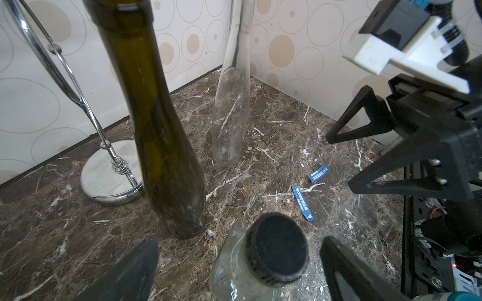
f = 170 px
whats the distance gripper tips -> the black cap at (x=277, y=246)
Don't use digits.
three centimetres
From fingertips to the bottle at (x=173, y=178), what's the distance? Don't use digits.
ten centimetres
